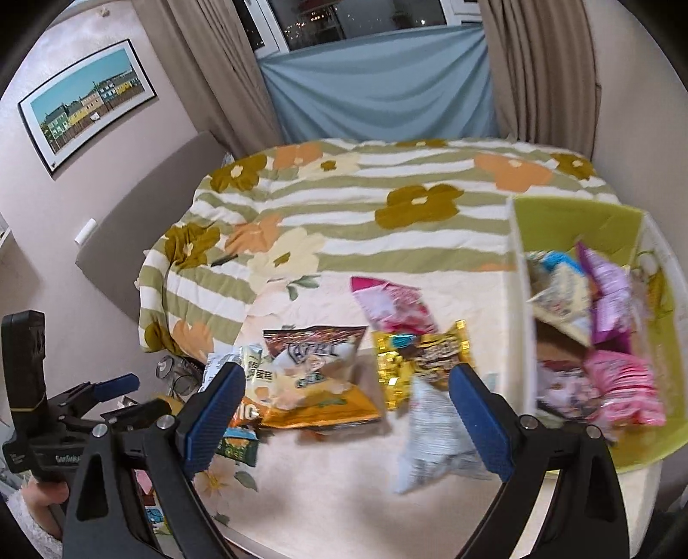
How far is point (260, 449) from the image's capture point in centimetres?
28.6

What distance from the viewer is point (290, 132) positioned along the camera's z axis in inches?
52.57

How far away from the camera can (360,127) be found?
123.5 cm

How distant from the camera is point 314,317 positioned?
397 mm

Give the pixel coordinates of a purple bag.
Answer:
(609, 293)

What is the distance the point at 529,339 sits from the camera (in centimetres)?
16.4

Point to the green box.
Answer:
[572, 215]

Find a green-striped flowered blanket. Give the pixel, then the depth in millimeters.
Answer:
(387, 181), 833 millimeters

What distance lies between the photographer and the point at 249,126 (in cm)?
114.0

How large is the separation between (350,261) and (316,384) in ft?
1.611

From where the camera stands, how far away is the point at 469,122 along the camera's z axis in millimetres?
1038

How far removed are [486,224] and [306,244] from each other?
0.520 meters

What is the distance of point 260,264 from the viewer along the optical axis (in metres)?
0.820

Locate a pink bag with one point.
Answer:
(624,387)

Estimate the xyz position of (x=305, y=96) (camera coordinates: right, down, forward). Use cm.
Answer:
(-21.0, -107.1, 113.4)

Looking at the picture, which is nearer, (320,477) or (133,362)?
(320,477)

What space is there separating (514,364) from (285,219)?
84.7 centimetres

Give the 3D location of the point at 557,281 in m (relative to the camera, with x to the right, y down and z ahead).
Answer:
(0.222, -0.013, 0.210)

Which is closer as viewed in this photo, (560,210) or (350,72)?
(560,210)

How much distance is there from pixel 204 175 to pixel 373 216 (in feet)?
3.214
